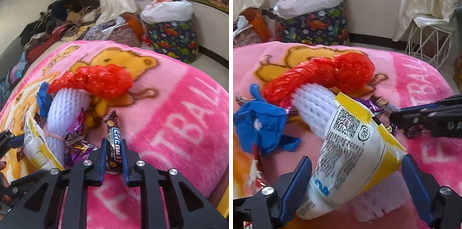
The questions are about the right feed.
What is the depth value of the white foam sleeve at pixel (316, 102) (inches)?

5.9 inches.

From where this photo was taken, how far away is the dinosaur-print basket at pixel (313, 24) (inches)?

35.2 inches.

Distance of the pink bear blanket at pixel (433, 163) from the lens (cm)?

15.3 centimetres.

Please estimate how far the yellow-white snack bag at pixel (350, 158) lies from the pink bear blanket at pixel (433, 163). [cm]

11.5 centimetres.

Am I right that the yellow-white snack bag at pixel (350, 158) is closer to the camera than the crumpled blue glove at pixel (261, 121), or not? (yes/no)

Yes.

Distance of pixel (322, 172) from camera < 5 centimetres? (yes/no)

No.

